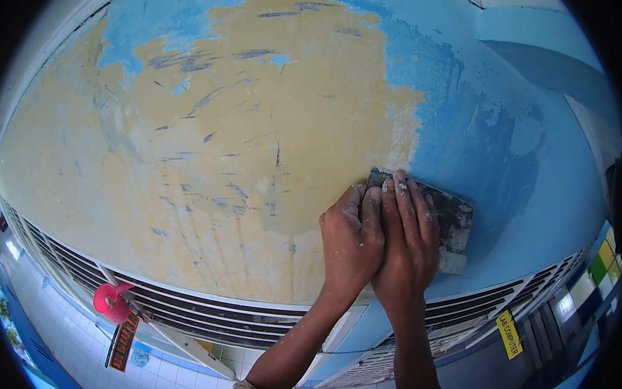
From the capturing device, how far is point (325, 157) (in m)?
0.246

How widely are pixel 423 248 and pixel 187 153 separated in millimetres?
305

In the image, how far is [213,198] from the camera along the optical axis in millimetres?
274

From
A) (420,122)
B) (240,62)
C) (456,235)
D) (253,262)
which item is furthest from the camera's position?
(253,262)

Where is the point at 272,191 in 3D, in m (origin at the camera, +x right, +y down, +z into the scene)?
(-0.049, -0.004, 0.271)

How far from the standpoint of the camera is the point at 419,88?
197 millimetres

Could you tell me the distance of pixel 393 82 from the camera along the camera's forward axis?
0.195 meters

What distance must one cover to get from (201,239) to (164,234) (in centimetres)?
8.0

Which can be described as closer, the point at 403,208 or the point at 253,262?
the point at 403,208

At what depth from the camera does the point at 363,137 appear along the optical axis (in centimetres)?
23.2

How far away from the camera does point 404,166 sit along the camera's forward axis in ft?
0.824

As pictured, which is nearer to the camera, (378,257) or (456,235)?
(378,257)

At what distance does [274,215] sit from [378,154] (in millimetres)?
161

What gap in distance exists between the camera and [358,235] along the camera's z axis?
20.8 centimetres

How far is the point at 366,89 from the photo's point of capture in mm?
202

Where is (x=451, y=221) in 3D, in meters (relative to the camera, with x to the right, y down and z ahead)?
(0.208, 0.037, 0.261)

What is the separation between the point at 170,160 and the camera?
237 millimetres

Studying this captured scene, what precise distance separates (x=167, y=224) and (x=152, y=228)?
43 millimetres

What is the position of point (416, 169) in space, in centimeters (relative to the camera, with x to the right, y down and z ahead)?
(13.9, -3.5, 25.3)

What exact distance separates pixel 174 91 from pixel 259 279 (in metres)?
0.347

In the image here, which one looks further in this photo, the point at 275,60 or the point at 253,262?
the point at 253,262

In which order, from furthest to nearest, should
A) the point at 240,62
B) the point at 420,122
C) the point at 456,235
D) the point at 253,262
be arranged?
the point at 253,262, the point at 456,235, the point at 420,122, the point at 240,62

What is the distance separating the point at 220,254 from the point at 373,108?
1.079 feet
